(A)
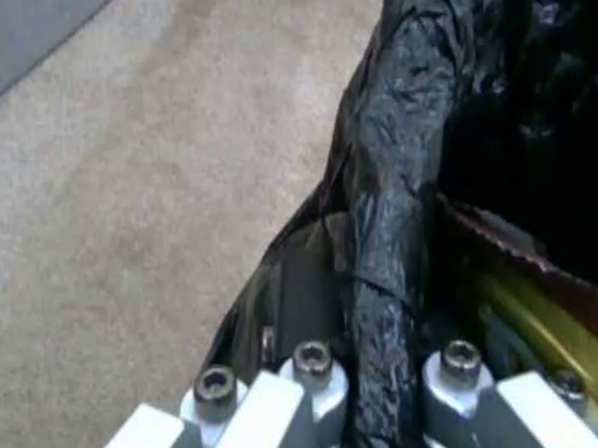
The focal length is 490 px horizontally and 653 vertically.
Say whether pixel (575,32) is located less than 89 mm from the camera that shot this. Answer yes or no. No.
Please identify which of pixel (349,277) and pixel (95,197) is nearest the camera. Pixel (349,277).
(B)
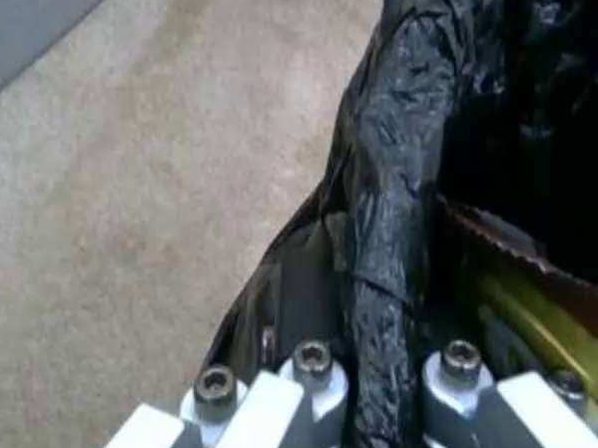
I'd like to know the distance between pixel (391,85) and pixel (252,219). 426 mm.
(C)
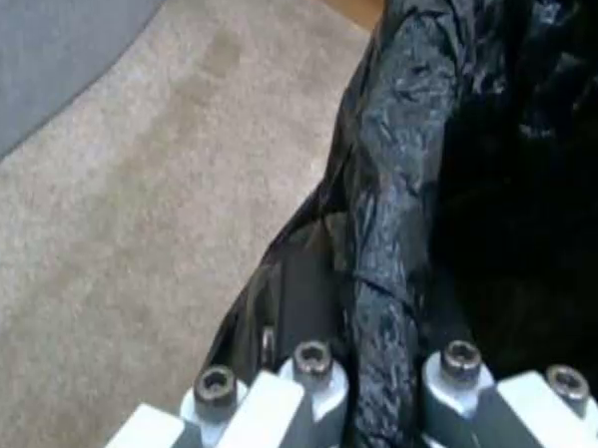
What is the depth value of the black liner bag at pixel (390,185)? 112 mm.
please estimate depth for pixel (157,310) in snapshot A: 451 mm.
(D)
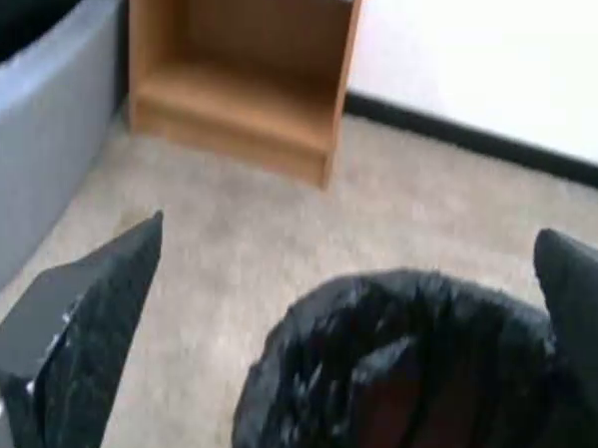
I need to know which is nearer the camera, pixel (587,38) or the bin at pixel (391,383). The bin at pixel (391,383).
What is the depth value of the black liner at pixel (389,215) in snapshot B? 107 mm.
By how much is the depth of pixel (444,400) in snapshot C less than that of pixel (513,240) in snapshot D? 866 mm.
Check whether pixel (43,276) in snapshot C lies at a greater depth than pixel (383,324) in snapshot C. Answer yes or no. Yes.
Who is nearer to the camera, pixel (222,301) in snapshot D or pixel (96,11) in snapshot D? Pixel (222,301) in snapshot D.
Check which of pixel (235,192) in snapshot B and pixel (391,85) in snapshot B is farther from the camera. Pixel (235,192) in snapshot B.
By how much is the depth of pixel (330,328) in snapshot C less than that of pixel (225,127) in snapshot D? 829 mm.
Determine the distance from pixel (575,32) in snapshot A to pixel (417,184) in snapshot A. 89 mm.
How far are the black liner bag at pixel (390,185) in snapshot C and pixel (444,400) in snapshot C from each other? 38 mm.
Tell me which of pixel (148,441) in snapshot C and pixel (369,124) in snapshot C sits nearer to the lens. Pixel (148,441) in snapshot C.
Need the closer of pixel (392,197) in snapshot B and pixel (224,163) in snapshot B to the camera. Pixel (392,197) in snapshot B.
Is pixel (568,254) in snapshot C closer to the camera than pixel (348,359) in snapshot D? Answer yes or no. Yes.
